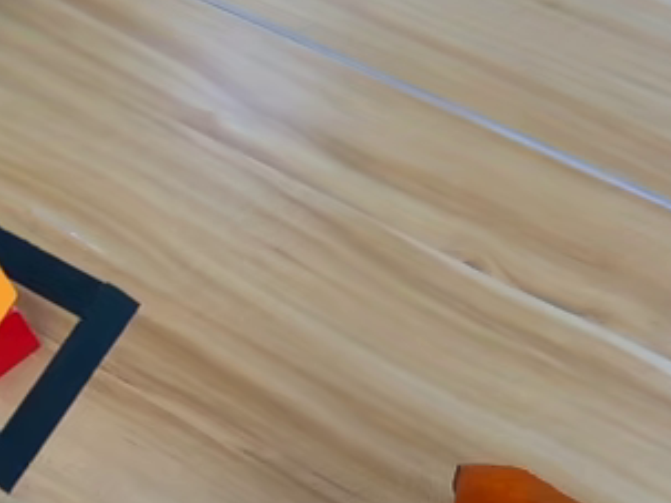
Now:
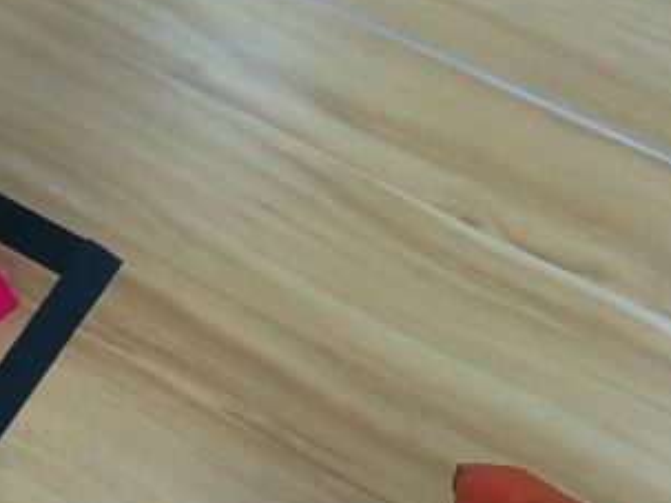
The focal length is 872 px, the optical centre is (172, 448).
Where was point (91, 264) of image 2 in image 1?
[110, 307]
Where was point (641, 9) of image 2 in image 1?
[638, 61]
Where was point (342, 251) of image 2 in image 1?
[351, 294]
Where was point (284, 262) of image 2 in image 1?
[296, 305]
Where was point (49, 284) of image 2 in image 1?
[70, 326]
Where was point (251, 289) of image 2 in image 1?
[264, 331]
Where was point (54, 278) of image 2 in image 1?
[74, 320]
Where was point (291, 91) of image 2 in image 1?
[302, 140]
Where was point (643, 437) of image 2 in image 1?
[645, 475]
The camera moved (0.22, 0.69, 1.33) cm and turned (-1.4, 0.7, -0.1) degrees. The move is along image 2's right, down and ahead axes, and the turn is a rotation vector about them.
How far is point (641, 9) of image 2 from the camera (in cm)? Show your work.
In image 1: (638, 61)
Lens distortion: too large to triangulate
Estimated depth ~ 37.9 cm
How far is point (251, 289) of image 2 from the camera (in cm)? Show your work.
In image 1: (264, 331)
Lens distortion: small
Corrected for the turn = (264, 331) rotated by (1.4, -0.7, 0.1) degrees = (254, 310)
Shift in y = 310 - 289 = 21 px
Pixels from centre = 310 - 448 = -138 px
Depth = (focal length * move down - pixels from centre * move ahead) / shift = (872 * 0.69 - (-138) * 1.33) / 21 = (601.68 - (-183.54)) / 21 = 785.22 / 21 = 37.4 cm
